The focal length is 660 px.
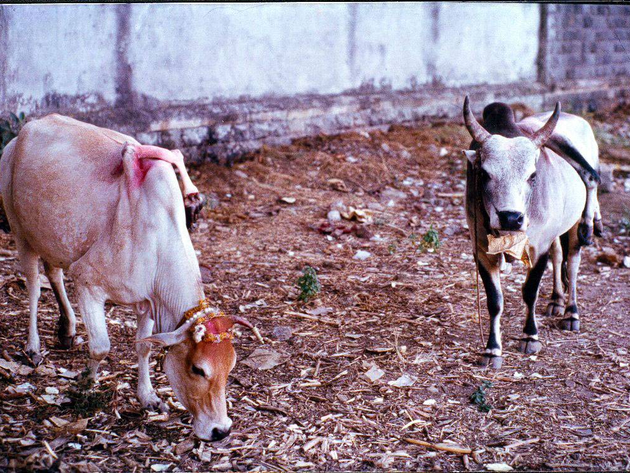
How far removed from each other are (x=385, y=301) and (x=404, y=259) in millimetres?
999

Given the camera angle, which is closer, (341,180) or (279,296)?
(279,296)

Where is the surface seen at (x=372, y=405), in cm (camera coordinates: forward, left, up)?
(418, -36, -107)

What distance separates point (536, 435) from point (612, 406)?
682mm

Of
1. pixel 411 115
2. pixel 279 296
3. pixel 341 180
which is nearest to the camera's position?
pixel 279 296

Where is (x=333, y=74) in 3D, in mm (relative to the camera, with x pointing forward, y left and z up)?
(9242, -260, 2270)

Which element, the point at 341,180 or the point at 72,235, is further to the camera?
the point at 341,180

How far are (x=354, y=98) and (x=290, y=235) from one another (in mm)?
3342

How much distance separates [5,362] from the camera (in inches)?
177

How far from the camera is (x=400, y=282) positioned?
5.99 meters

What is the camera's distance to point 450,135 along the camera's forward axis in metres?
10.3

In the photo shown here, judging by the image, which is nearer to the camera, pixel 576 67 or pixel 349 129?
pixel 349 129

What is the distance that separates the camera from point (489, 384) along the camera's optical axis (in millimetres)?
4385

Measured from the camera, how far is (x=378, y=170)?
8827mm

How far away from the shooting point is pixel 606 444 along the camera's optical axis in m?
3.81

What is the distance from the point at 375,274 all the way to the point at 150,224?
294cm

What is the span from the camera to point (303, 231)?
23.4 ft

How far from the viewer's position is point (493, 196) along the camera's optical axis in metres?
4.19

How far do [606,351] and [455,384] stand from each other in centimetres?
133

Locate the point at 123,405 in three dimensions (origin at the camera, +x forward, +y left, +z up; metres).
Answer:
(4.09, 1.19, -1.04)

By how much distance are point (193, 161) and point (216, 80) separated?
41.2 inches

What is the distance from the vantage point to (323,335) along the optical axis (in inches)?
199

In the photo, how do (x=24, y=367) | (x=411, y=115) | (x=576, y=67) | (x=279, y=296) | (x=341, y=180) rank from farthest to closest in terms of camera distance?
(x=576, y=67) → (x=411, y=115) → (x=341, y=180) → (x=279, y=296) → (x=24, y=367)
